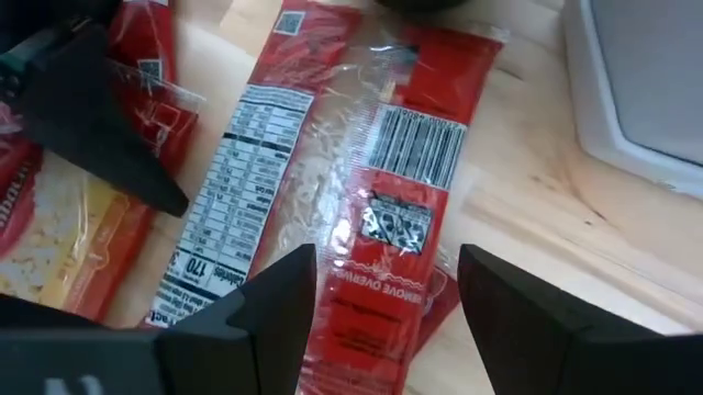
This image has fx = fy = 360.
**Question:** Looking down from my wrist, is the nutrition label located at (213, 254) off to my left?
A: Yes
B: No
**Answer:** A: Yes

**Question:** Along the direction of approach, how far does the nutrition label located at (213, 254) lie ahead of the tips?
A: 0.032 m
B: 0.017 m
**Answer:** B: 0.017 m

